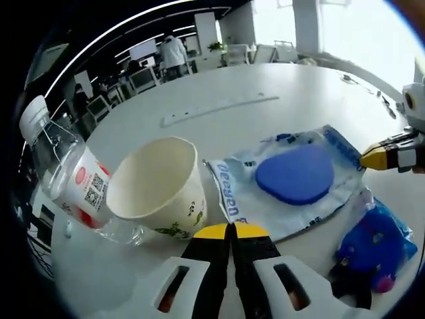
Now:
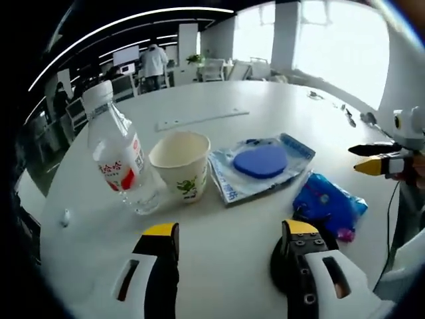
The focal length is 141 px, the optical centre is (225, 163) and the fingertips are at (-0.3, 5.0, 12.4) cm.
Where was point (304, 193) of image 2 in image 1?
[355, 232]
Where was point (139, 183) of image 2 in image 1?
[102, 222]
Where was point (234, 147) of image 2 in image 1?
[257, 149]
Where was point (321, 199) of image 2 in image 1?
[372, 240]
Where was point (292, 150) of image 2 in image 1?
[340, 156]
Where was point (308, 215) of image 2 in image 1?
[354, 265]
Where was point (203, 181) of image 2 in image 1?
[197, 219]
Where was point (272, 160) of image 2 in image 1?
[313, 172]
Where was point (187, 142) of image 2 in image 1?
[169, 155]
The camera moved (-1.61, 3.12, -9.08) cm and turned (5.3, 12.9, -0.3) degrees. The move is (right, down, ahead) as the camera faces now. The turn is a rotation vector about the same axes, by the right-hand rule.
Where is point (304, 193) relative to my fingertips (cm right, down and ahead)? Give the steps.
Match in image 1: (355, 232)
Lens distortion: too large to triangulate
Depth by eye ≈ 18.4 cm
Right of the camera ≈ 11.7 cm
Down from the camera ≈ 4.4 cm
Offset = (right, down, depth) - fingertips = (11.7, 4.4, 18.4) - (-0.3, 5.0, 12.4) = (12.0, -0.6, 6.0) cm
Between the fingers? no
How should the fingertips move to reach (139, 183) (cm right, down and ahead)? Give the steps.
Match in image 1: (102, 222)
Lens distortion: too large to triangulate
Depth by eye ≈ 13.5 cm
Right of the camera ≈ -9.6 cm
Down from the camera ≈ 2.2 cm
Offset = (right, down, depth) - fingertips = (-9.6, 2.2, 13.5) - (-0.3, 5.0, 12.4) = (-9.3, -2.8, 1.1) cm
Between the fingers? no
